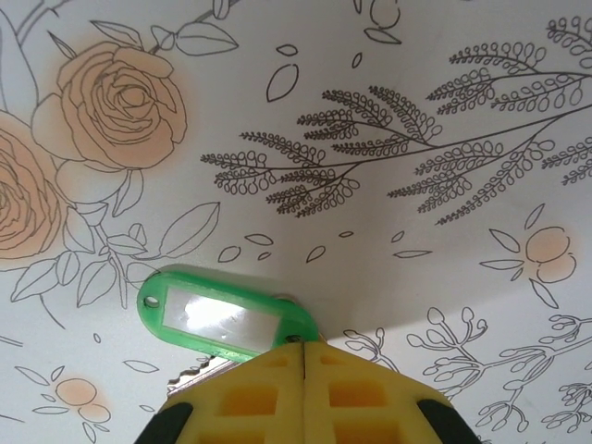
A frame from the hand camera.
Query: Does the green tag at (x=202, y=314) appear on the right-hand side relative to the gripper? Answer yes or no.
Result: No
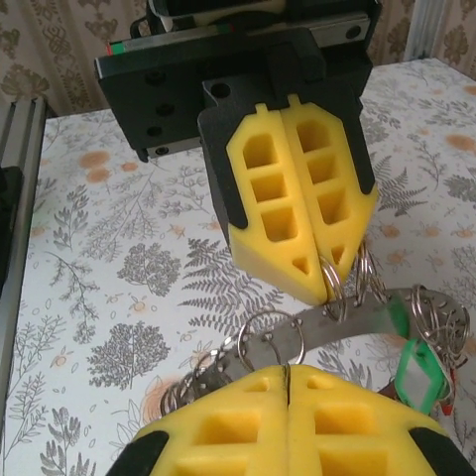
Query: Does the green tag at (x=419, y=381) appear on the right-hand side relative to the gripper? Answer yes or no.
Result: Yes
